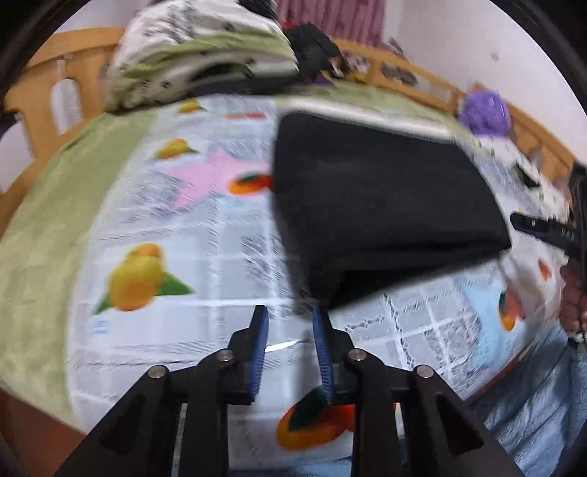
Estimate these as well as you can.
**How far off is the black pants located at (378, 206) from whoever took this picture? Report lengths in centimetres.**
18.7

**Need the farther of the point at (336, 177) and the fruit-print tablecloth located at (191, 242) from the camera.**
point at (336, 177)

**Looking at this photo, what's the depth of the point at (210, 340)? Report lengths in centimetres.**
13.6

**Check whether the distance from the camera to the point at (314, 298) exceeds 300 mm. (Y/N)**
N.

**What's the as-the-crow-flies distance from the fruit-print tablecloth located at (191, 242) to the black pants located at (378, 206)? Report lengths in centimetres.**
16.8

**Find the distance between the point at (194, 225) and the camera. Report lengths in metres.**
0.198

